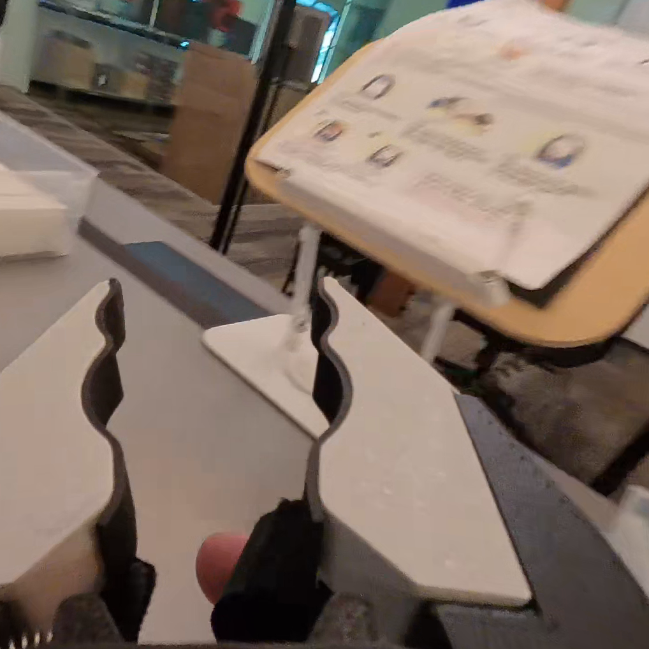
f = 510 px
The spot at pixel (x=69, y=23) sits 458.1 centimetres from the camera.
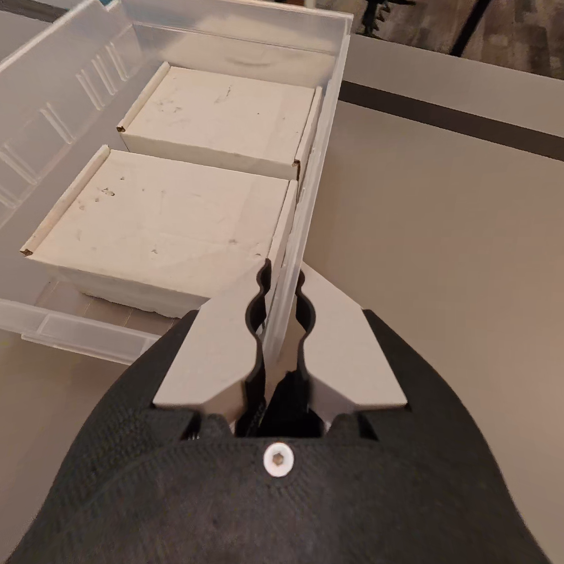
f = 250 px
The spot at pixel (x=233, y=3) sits 21.8 centimetres from the camera.
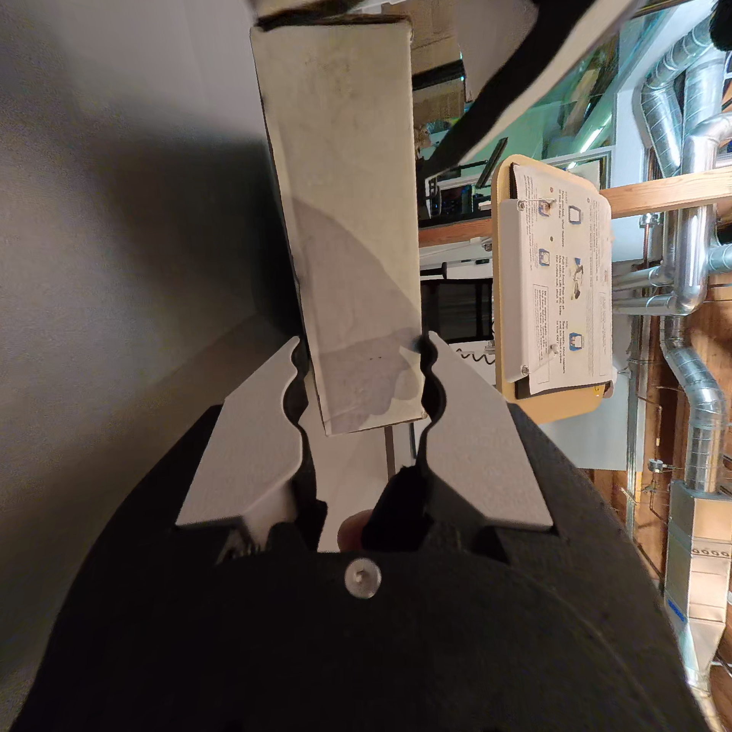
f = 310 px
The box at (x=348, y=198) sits 11.5 centimetres from the camera.
